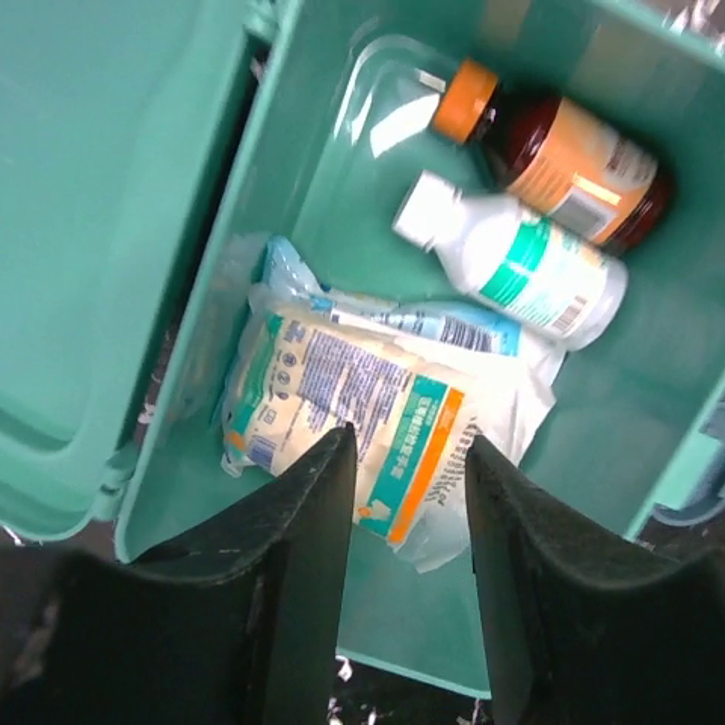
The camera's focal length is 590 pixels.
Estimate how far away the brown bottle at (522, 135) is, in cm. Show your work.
True span ≈ 9.9 cm
Edges: (448, 88), (655, 221)
Apparent span = √((655 − 448)² + (221 − 88)²) = 246 px
Distance from the camera = focal length × true span / apparent span = 590 × 9.9 / 246 = 23.7 cm
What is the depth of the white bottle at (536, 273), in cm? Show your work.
True span ≈ 9.8 cm
Edges: (409, 197), (610, 318)
Apparent span = √((610 − 409)² + (318 − 197)²) = 235 px
Distance from the camera = focal length × true span / apparent span = 590 × 9.8 / 235 = 24.6 cm
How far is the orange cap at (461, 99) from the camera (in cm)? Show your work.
True span ≈ 1.6 cm
Edges: (446, 91), (483, 111)
Apparent span = √((483 − 446)² + (111 − 91)²) = 42 px
Distance from the camera = focal length × true span / apparent span = 590 × 1.6 / 42 = 22.5 cm
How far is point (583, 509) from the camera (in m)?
0.226
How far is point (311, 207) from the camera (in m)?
0.273
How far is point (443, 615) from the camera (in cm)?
23.9
